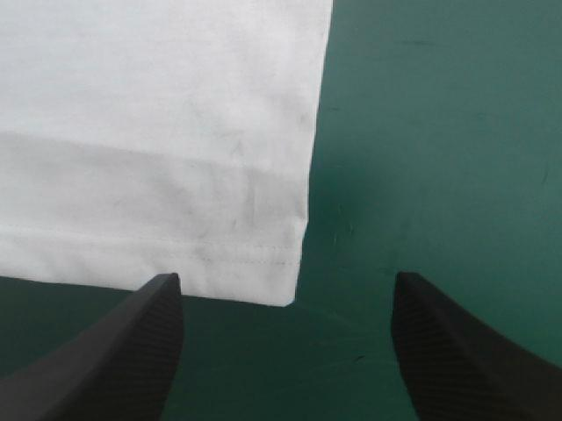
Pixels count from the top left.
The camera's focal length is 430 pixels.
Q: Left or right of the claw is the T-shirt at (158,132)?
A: left
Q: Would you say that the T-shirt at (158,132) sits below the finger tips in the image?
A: no
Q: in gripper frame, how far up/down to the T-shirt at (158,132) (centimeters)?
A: 3.7 up
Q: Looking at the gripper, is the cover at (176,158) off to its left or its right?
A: left
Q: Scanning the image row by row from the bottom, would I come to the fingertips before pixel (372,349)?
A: no
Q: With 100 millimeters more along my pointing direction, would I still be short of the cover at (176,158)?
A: no
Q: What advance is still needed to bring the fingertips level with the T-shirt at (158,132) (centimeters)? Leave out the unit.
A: 5.4
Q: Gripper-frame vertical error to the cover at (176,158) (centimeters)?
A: 2.7 up
